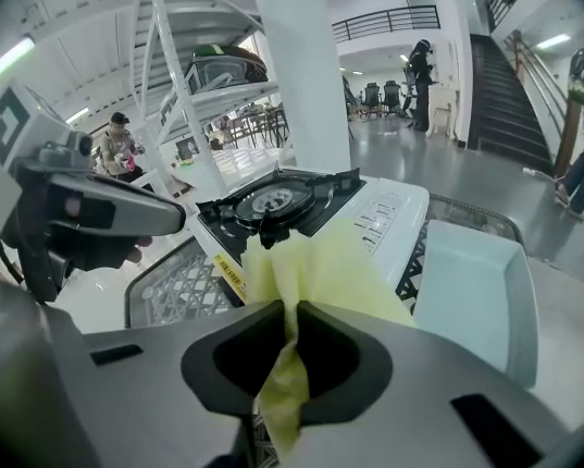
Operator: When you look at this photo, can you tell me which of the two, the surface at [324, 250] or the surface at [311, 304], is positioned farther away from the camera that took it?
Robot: The surface at [324, 250].
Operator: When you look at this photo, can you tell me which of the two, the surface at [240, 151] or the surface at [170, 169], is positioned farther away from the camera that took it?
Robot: The surface at [170, 169].
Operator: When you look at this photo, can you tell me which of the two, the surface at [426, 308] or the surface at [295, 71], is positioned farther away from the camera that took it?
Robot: The surface at [295, 71].
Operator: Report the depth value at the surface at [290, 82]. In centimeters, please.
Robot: 56.7 centimeters.
